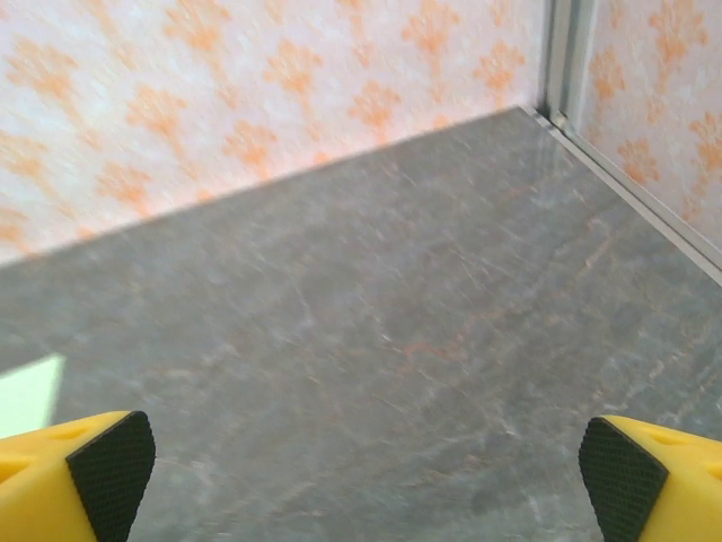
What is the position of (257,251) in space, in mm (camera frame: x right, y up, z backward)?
(-100, 15, -408)

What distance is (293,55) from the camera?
426 mm

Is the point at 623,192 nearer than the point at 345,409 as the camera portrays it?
No

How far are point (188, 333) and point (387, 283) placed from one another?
6.48 inches

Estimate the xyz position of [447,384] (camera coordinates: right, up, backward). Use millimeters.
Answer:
(52, -74, -280)

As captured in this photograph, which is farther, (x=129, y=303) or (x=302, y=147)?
(x=302, y=147)

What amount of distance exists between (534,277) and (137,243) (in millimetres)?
387

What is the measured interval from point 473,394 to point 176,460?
0.634 feet

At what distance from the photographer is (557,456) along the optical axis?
23.8 cm

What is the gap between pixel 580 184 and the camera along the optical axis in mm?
383

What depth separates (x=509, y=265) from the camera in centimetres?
33.7

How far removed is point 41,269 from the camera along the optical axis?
0.459 m

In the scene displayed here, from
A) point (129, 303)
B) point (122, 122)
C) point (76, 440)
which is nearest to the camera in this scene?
point (76, 440)

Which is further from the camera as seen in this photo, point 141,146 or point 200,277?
point 141,146

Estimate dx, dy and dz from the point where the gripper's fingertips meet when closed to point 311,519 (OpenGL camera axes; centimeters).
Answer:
(-3.0, -10.3, -14.7)

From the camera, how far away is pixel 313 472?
25.8 centimetres

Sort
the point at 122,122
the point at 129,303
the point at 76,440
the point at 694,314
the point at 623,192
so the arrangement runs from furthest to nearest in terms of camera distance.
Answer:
the point at 122,122, the point at 129,303, the point at 623,192, the point at 694,314, the point at 76,440

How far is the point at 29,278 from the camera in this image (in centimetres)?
45.2

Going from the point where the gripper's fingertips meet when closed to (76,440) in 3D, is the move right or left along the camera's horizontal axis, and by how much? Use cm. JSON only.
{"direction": "left", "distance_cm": 5.0}

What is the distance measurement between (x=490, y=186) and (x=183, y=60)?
12.12 inches

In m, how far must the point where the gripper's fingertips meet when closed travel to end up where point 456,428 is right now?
0.184

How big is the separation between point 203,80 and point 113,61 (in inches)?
3.05

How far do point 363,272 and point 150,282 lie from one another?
0.670 feet

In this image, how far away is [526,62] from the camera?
1.596ft

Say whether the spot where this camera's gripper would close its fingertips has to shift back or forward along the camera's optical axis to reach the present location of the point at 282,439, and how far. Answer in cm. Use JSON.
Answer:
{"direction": "forward", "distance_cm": 18.3}

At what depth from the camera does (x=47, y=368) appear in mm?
359

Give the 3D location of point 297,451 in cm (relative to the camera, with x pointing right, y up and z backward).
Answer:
(-4.2, -11.3, -26.9)
